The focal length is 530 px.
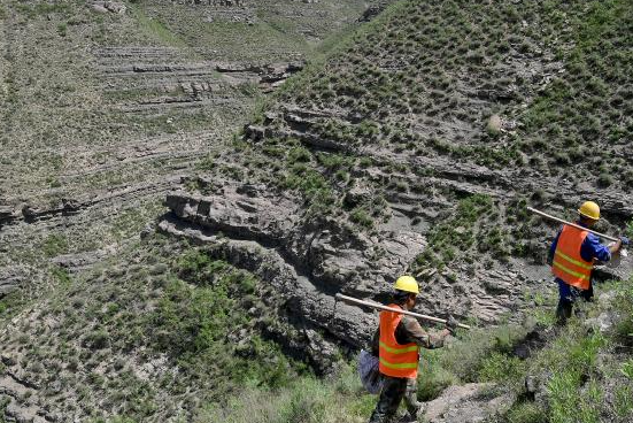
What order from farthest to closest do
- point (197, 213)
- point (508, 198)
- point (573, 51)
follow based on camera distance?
point (197, 213) > point (573, 51) > point (508, 198)

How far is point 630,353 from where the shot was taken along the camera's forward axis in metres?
4.52

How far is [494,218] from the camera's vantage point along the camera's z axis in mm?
13349

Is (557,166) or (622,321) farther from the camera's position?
(557,166)

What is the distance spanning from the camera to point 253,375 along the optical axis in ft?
47.4

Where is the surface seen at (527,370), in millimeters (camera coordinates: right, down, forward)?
(2295, 1718, 5518)

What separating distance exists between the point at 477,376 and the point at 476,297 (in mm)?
5210

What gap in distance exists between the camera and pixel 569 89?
15137 millimetres

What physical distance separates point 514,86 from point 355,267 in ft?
26.2

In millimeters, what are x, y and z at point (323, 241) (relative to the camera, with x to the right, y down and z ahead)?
(292, 847, 15510)

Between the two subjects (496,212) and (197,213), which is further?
(197,213)

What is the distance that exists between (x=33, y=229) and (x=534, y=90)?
84.4 ft

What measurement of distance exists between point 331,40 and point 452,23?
19175mm

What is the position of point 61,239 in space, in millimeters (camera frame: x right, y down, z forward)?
(-12426, 1311, 29322)

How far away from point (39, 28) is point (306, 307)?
3969 cm

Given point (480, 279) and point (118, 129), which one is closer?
point (480, 279)

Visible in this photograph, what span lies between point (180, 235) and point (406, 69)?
9984mm

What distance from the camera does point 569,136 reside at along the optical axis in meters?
13.9

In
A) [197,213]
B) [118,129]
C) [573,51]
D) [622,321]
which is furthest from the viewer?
[118,129]

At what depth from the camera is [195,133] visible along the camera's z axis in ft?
125

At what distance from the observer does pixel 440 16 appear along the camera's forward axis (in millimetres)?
20967

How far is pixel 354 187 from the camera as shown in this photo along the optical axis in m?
16.1

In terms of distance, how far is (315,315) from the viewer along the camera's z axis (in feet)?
46.5
